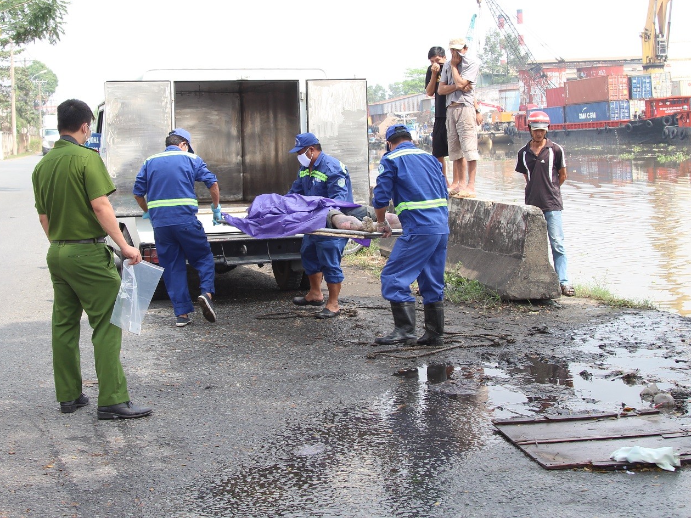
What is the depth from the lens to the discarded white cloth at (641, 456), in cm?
374.6
